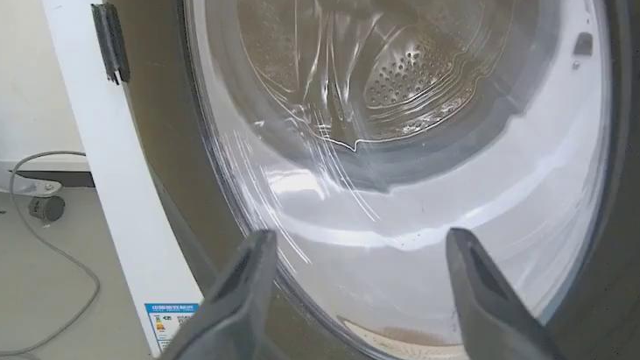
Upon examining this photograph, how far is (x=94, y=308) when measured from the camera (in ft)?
2.461

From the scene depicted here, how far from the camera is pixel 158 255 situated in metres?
0.521

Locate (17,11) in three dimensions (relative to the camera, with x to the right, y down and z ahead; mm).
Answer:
(-577, -319, 884)

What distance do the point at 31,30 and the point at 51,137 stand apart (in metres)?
0.241

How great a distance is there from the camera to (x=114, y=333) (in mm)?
701

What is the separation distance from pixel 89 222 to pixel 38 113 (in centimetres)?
26.5

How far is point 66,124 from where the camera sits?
1.015 m

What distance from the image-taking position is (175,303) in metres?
0.562

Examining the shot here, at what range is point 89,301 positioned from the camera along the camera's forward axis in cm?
76.5

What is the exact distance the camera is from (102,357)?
0.660m

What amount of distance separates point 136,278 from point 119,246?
0.051 m

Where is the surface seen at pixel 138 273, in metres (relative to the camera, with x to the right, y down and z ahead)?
(-0.222, 0.116, 0.539)

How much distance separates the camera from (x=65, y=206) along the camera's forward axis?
103.0 centimetres

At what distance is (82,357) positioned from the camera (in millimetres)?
661

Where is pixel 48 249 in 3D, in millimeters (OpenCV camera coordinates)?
(-542, 140, 894)
